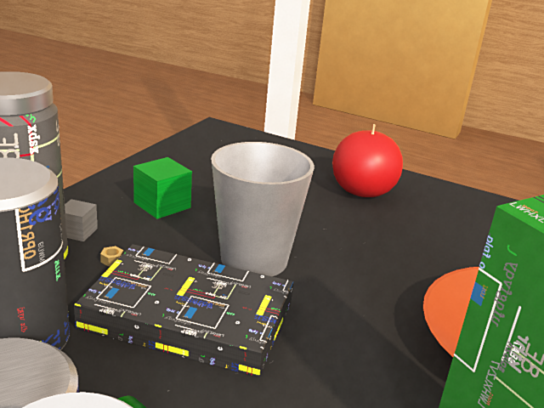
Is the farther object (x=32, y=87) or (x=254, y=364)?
(x=32, y=87)

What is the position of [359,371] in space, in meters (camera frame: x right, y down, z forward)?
(0.060, 0.114, 0.423)

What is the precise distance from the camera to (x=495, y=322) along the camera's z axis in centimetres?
29.2

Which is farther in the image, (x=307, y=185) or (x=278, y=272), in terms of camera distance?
(x=278, y=272)

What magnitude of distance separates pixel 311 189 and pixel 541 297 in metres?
0.41

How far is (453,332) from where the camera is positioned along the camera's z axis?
455 millimetres

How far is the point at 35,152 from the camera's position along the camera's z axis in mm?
438

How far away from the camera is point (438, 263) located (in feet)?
1.82

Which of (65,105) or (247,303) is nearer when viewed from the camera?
(247,303)

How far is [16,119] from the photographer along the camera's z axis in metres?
0.42

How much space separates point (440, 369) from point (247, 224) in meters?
0.17

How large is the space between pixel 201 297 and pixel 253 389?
7.9 cm

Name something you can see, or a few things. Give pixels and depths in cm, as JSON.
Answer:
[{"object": "cube", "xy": [162, 187], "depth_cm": 57.2}, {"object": "cup", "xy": [259, 206], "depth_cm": 46.9}, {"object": "box", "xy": [187, 308], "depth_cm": 43.2}]

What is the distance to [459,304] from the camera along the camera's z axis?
0.48 m

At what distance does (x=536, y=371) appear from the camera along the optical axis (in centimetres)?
27.6

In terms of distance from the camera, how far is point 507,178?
2508mm

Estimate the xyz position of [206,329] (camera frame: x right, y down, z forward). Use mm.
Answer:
(-44, 83, 414)

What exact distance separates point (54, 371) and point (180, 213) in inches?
10.29
